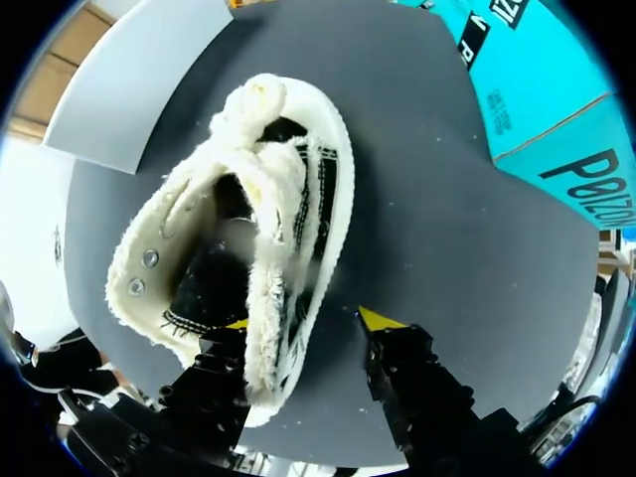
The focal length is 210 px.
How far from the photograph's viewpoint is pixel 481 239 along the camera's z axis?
138 millimetres

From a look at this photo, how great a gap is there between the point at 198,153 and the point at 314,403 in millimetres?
211

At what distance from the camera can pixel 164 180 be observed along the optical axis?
0.172 metres

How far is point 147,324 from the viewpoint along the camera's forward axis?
0.251 feet

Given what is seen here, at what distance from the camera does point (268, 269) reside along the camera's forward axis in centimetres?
6.5

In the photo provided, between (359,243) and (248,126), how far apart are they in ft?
0.350

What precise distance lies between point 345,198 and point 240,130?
6.7cm

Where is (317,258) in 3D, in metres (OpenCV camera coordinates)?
(0.000, 0.012, 0.110)

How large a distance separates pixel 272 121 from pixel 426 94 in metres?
0.157

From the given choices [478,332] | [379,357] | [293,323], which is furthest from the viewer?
[478,332]

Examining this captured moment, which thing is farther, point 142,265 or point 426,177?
point 426,177

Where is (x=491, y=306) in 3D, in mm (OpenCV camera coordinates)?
(157, 64, 134)

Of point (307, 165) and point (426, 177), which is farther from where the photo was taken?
point (426, 177)

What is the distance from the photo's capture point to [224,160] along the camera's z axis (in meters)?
0.073

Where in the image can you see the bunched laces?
(256, 104)

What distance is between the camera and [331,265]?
12.4cm

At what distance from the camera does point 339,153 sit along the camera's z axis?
0.356 feet

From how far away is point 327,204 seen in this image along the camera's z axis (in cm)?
10.9
